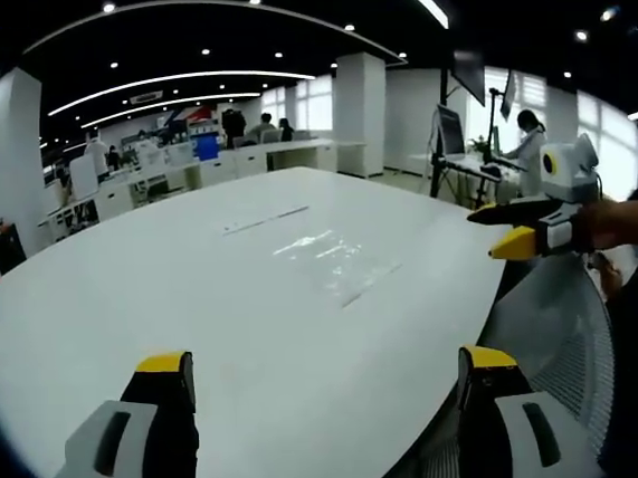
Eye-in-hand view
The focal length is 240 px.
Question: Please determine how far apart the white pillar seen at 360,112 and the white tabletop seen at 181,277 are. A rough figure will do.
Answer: roughly 483 centimetres

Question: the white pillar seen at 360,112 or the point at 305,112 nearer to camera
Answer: The white pillar seen at 360,112 is closest.

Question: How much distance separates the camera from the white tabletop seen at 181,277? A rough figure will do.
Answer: Looks like 41 centimetres.

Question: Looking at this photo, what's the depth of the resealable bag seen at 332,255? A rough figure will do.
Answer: 49 centimetres from the camera.

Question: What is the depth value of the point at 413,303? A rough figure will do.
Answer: About 35 centimetres.

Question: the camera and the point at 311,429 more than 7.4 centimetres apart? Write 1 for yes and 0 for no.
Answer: 1

